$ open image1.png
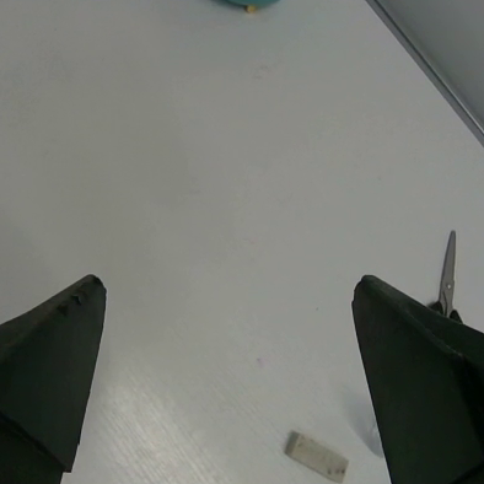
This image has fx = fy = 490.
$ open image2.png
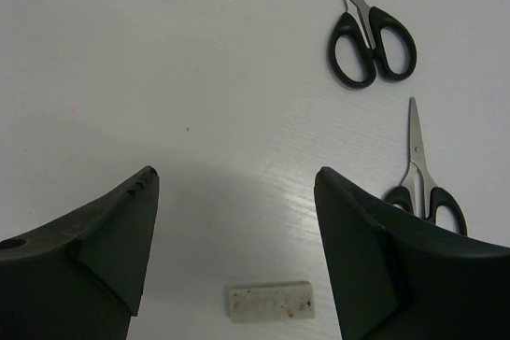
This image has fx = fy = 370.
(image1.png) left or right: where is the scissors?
Right.
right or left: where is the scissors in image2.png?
Right.
